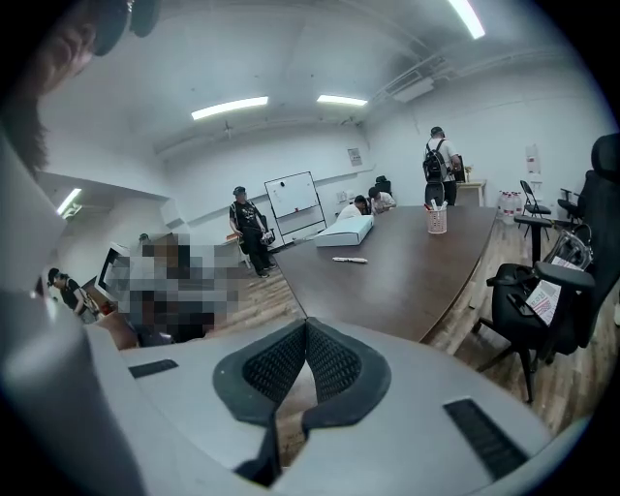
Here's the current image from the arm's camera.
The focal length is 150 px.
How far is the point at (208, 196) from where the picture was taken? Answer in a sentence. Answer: That's 3.0 metres.
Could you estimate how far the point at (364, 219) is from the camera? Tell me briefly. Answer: Roughly 0.8 metres from the viewpoint.
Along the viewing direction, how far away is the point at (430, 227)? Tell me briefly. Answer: Maybe 0.5 metres.
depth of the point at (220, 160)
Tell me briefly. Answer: Looks like 2.9 metres.
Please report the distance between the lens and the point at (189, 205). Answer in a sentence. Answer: I'd estimate 2.8 metres.
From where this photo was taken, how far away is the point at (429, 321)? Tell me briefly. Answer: Estimated at 0.2 metres.
